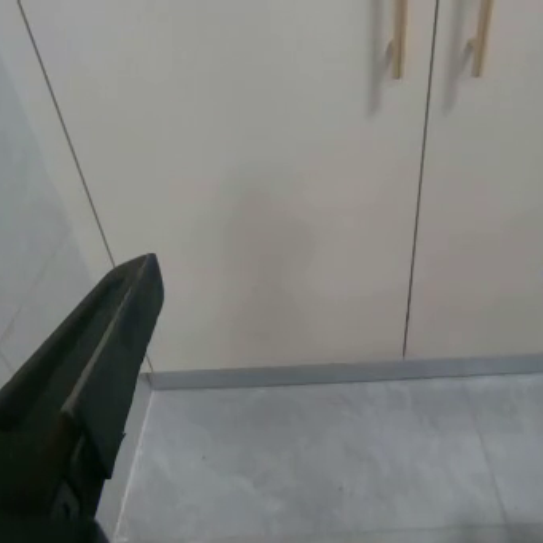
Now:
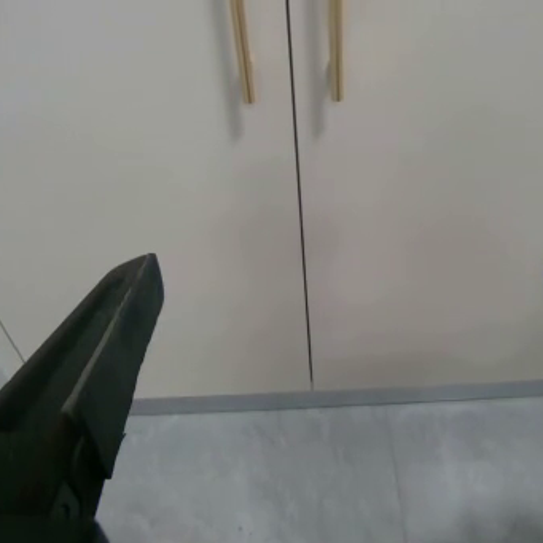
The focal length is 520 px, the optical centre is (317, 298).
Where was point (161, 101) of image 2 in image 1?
[311, 74]
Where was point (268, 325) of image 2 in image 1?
[373, 294]
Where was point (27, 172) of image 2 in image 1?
[176, 142]
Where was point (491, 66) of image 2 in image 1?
out of view
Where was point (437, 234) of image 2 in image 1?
[542, 206]
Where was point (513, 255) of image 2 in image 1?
out of view
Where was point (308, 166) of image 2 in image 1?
[435, 138]
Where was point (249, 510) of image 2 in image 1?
[346, 473]
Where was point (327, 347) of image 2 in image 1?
[424, 316]
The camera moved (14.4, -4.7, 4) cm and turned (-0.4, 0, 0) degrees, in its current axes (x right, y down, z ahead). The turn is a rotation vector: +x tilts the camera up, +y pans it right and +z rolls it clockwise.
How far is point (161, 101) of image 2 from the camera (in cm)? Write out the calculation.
Match in image 1: (311, 74)
Lens distortion: small
With the camera's turn undone = (311, 74) rotated by (0.4, 0, 0) degrees = (311, 70)
Disparity in x = 311 - 161 = 150 px
Pixels from centre = 311 - 317 = -6 px
Depth = (focal length * move right - pixels from centre * move ahead) / disparity = (520 * 14.4 - (-6) * 4) / 150 = (7488 - (-24)) / 150 = 7512 / 150 = 50.1 cm
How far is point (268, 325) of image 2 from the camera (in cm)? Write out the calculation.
Match in image 1: (373, 294)
Lens distortion: small
With the camera's turn undone = (373, 294) rotated by (0.4, 0, 0) degrees = (373, 290)
Disparity in x = 373 - 268 = 105 px
Pixels from centre = 373 - 317 = 56 px
Depth = (focal length * move right - pixels from centre * move ahead) / disparity = (520 * 14.4 - 56 * 4) / 105 = (7488 - 224) / 105 = 7264 / 105 = 69.2 cm
